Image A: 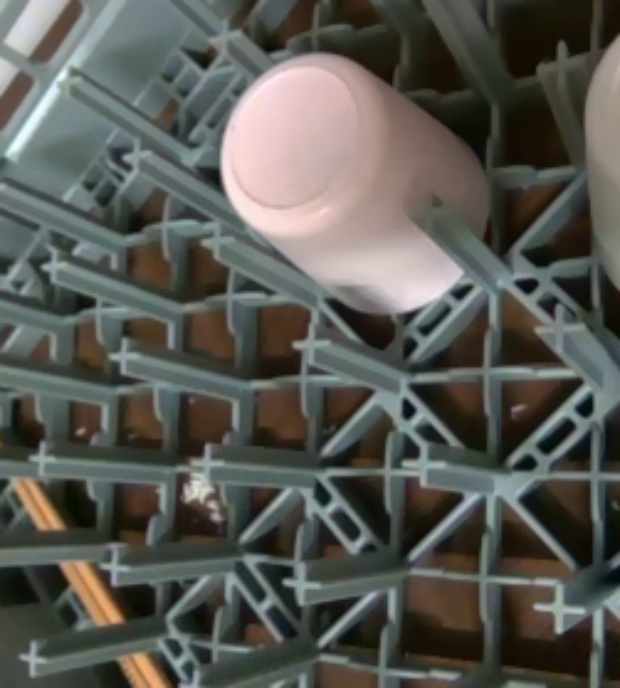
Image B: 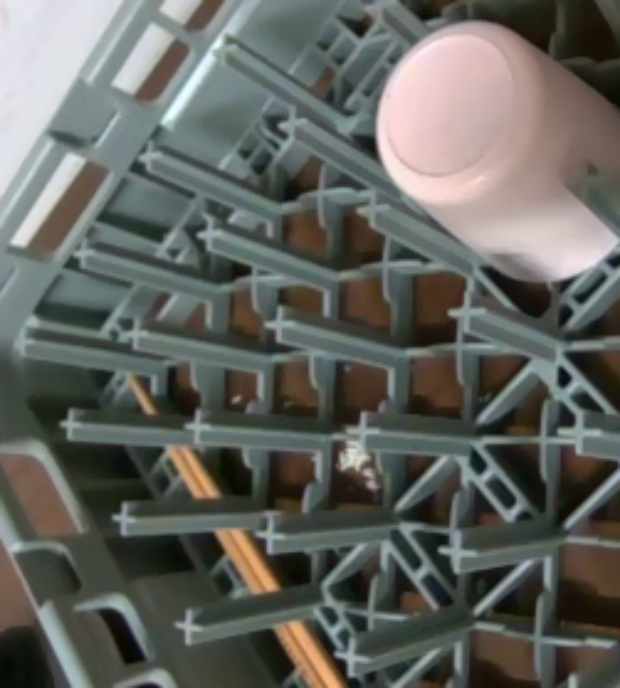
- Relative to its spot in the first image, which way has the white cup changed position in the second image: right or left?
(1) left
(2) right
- (2)
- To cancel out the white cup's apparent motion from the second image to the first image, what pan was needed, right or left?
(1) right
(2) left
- (2)
